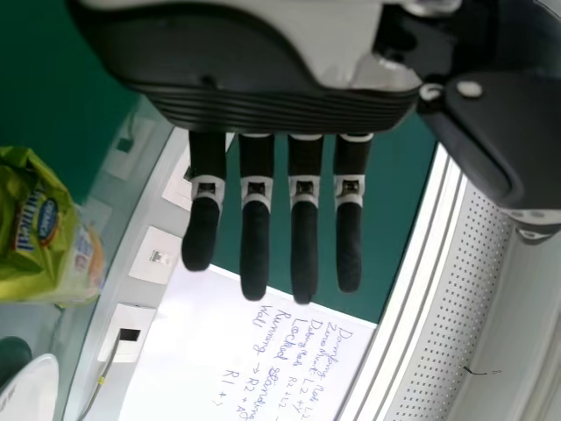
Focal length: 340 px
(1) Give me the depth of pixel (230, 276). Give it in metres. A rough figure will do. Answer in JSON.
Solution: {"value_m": 0.51}
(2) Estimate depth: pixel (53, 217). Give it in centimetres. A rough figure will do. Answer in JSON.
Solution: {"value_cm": 9}
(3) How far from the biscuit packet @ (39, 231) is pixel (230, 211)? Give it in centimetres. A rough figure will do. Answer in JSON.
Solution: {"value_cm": 46}
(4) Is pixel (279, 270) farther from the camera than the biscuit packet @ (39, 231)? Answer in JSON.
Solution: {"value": true}
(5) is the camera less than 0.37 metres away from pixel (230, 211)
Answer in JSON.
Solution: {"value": false}
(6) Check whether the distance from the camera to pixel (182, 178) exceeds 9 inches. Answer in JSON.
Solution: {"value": true}
